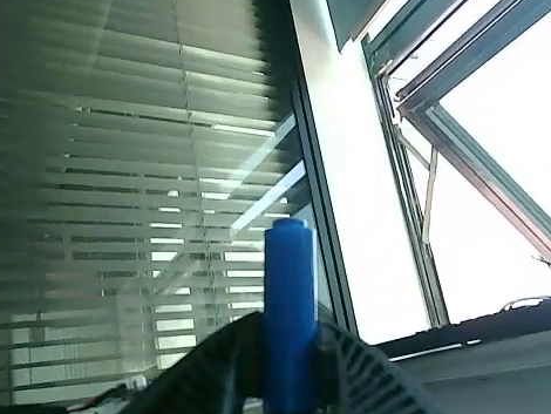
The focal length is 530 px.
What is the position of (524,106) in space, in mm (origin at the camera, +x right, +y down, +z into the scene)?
(388, -158, 804)

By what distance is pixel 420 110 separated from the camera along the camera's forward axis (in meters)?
0.90

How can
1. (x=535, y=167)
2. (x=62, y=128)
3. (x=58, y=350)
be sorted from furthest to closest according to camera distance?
(x=535, y=167), (x=62, y=128), (x=58, y=350)

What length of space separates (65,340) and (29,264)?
0.311 ft

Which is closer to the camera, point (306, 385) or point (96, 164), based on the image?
point (306, 385)

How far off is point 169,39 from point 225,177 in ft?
0.74

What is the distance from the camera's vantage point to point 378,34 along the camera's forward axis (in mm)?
913

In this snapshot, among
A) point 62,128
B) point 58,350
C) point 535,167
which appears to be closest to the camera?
point 58,350

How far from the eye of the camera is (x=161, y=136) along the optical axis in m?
0.75

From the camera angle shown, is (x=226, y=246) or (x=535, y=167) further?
(x=535, y=167)

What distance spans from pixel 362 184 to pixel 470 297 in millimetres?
250

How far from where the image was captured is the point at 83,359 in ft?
1.99

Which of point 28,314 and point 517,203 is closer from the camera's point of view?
point 28,314

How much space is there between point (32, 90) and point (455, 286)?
0.66 meters

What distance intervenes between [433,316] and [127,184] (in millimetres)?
472

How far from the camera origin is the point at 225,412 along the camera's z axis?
0.309 feet

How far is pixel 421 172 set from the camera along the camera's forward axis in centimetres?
88.4

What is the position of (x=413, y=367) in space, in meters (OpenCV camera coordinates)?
(0.147, 0.172, 0.551)

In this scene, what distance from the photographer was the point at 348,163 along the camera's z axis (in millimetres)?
822

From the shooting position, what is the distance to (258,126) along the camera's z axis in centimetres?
82.0

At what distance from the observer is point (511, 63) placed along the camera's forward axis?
30.59 inches

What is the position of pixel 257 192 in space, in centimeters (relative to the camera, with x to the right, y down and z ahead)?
(-2.6, -2.0, 77.8)

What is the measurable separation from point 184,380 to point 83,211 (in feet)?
1.99
